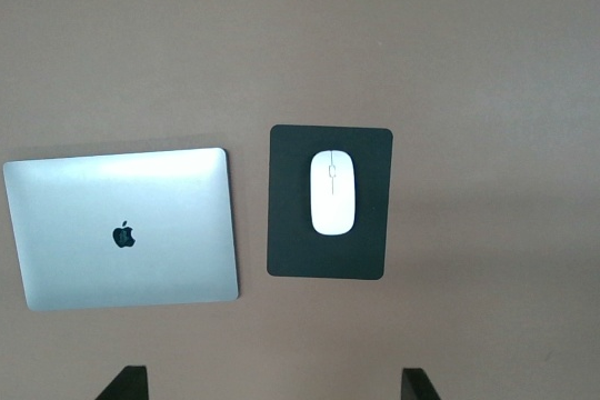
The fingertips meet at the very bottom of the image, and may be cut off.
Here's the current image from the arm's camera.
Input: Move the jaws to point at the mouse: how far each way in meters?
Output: Right 0.049 metres / up 0.105 metres.
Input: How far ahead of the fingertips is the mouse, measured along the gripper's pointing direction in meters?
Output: 0.410 metres.
